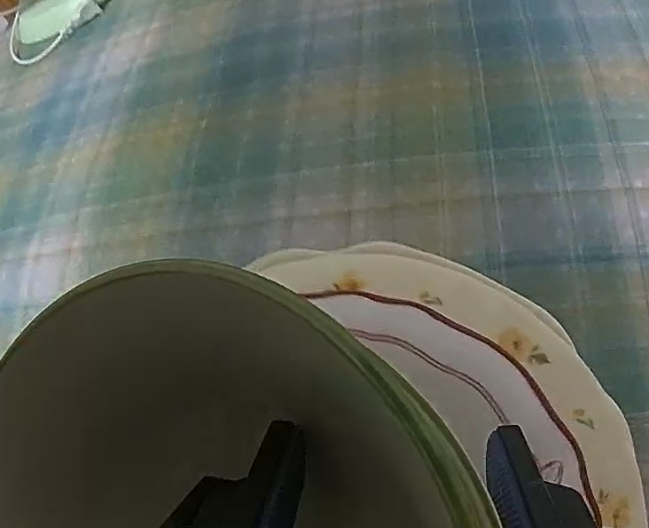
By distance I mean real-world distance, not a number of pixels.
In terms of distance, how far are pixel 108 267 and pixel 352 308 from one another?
0.570 feet

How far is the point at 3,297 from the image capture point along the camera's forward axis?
319 millimetres

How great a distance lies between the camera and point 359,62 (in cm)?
30.5

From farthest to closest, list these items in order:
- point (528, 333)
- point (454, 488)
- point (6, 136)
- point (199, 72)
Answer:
point (6, 136) > point (199, 72) > point (528, 333) > point (454, 488)

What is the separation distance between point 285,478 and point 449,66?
0.824ft

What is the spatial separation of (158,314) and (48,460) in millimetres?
55

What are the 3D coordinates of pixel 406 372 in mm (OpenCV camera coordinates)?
(26, 35, 174)

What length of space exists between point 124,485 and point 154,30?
1.198 ft

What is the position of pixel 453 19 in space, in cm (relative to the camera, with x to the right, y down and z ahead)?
(7.4, -14.9, 30.0)

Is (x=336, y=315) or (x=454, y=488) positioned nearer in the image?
(x=454, y=488)

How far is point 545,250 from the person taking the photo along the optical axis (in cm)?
22.2

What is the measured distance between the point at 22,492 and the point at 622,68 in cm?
31.9

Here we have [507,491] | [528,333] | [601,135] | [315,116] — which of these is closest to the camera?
[507,491]

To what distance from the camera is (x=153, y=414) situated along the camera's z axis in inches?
4.97

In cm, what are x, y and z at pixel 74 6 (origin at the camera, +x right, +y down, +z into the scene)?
(-24.5, -24.6, 44.3)

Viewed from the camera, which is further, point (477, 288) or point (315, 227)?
point (315, 227)

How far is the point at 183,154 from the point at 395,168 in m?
0.130

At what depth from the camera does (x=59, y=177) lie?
1.143 ft

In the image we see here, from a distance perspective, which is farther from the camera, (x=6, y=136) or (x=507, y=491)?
(x=6, y=136)

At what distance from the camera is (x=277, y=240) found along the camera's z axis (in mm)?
266

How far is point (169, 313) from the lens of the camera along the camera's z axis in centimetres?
10.7

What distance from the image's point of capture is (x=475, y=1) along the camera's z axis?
0.993 feet

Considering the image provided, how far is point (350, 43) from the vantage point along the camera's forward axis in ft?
1.030
